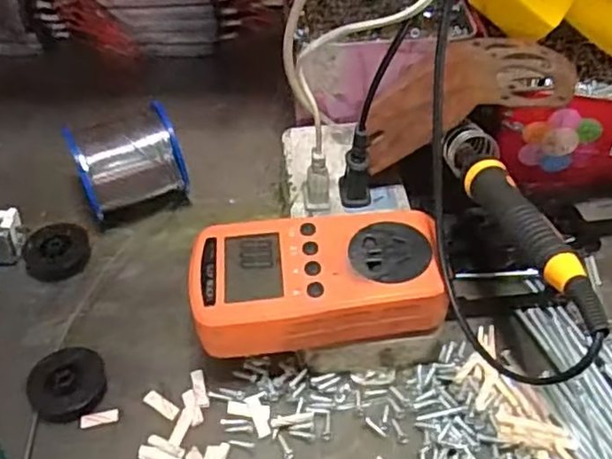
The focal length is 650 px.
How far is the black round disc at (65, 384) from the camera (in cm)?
34.4
